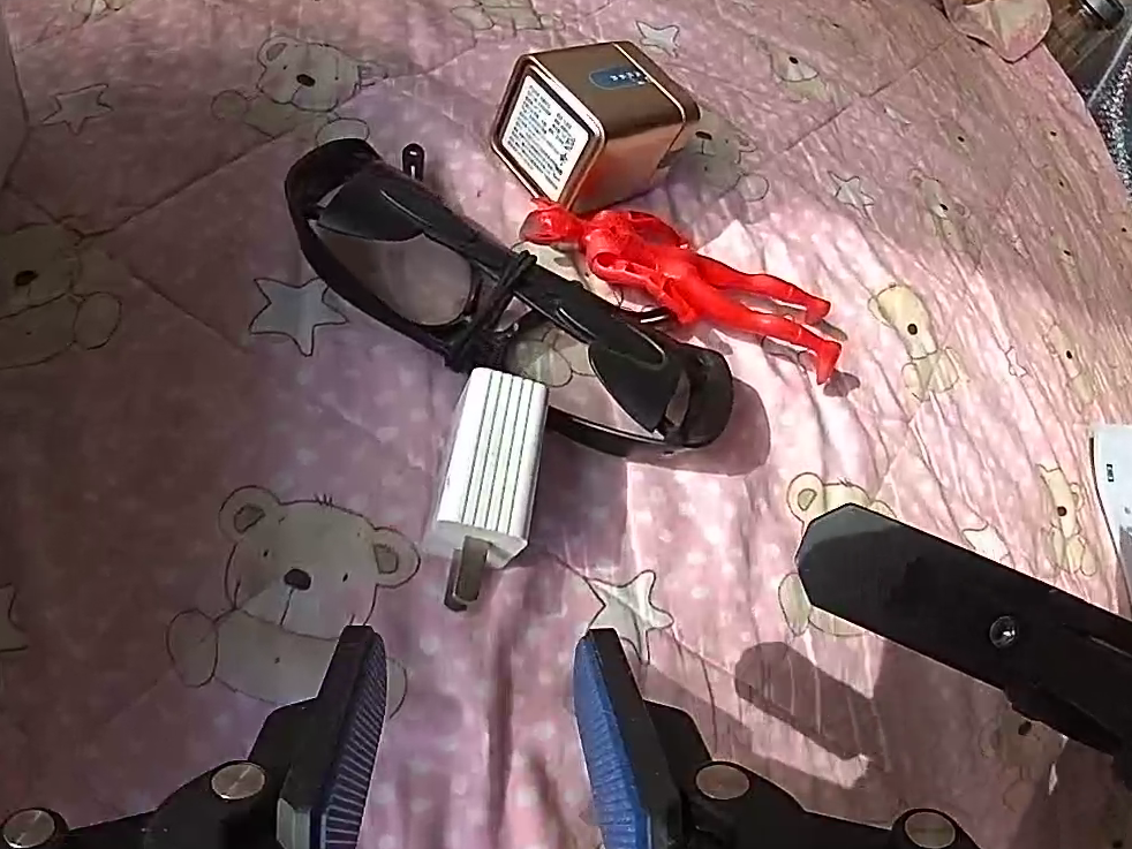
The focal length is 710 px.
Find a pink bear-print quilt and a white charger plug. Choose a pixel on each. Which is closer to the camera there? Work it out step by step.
Pink bear-print quilt: at (917, 168), depth ~ 34.1 cm
White charger plug: at (492, 479), depth ~ 16.7 cm
Compare the depths: 16.7 < 34.1
Closer: white charger plug
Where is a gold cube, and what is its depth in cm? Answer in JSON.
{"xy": [586, 118], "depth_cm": 20.4}
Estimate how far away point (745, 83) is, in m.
0.316
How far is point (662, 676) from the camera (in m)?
0.187
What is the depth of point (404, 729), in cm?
16.5
